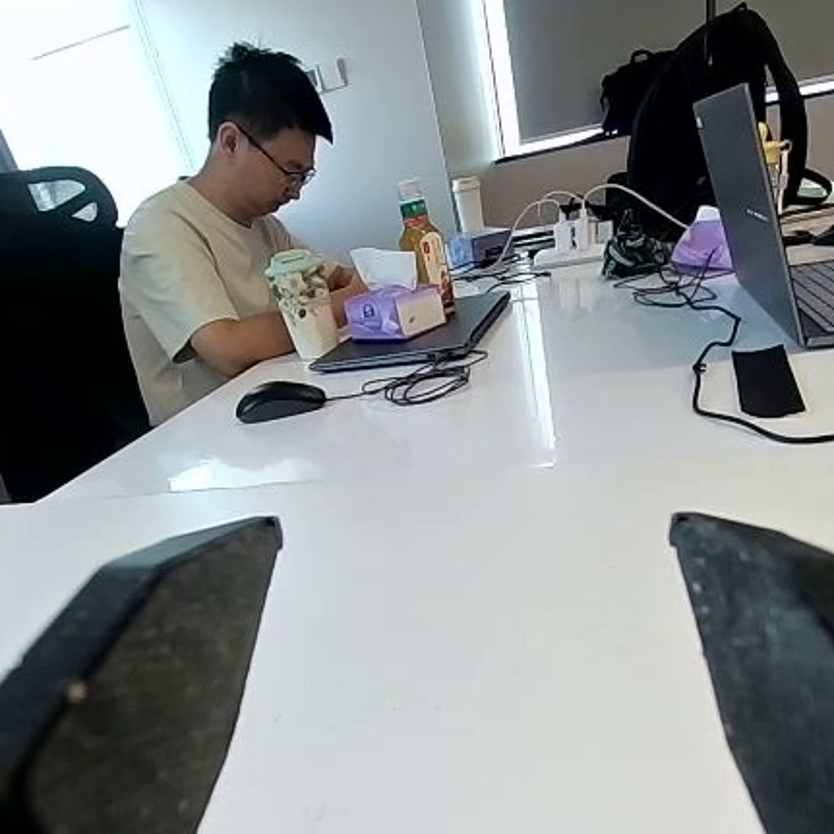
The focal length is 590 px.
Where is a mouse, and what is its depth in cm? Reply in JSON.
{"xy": [277, 399], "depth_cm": 68.5}
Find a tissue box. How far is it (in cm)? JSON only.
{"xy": [397, 312], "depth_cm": 80.9}
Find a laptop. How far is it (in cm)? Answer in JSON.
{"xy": [457, 337], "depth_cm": 79.3}
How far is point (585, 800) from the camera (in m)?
0.219
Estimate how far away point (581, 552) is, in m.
0.353
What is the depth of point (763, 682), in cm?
7.4
